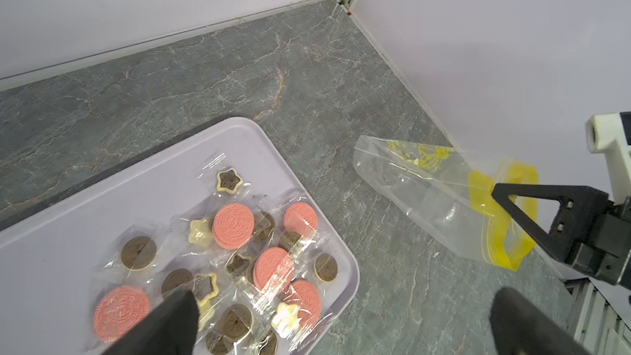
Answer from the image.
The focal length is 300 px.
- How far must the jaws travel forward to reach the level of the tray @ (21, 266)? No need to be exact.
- ~13 centimetres
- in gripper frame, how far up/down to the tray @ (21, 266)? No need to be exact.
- Down by 13 centimetres
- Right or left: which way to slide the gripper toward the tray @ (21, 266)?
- Left
